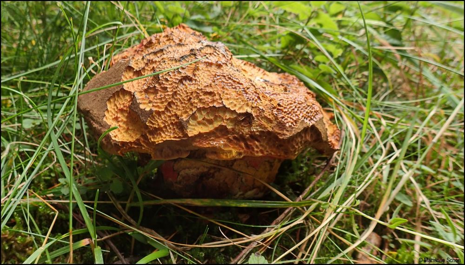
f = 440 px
Quick question, how long is the mushroom?
14 centimetres

How far away does the mushroom sit from the point where this was shot?
23 centimetres

